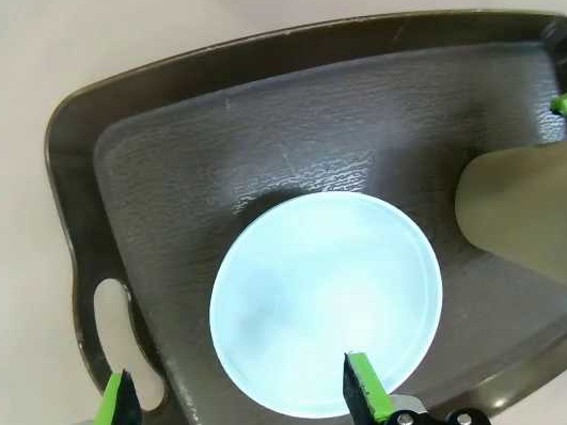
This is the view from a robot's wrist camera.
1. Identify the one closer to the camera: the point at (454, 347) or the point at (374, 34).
The point at (374, 34) is nearer the lens.
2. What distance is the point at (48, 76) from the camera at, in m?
Close to 0.196 m.
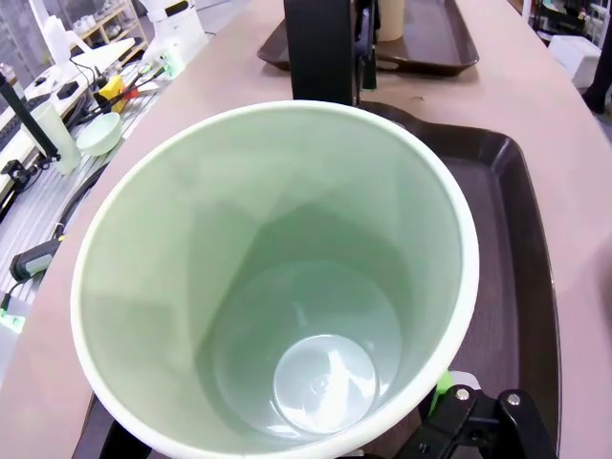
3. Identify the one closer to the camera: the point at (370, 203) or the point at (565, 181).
The point at (370, 203) is nearer the lens.
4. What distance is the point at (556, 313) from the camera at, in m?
Close to 0.172 m.
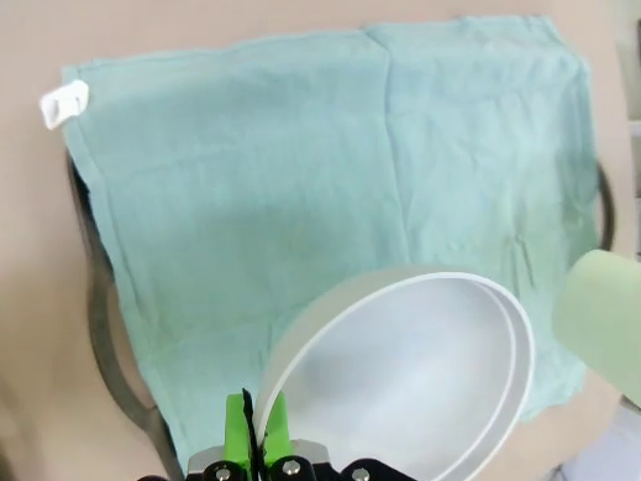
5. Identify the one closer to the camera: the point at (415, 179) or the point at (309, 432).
The point at (309, 432) is nearer the lens.
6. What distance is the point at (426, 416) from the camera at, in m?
Close to 0.171 m.
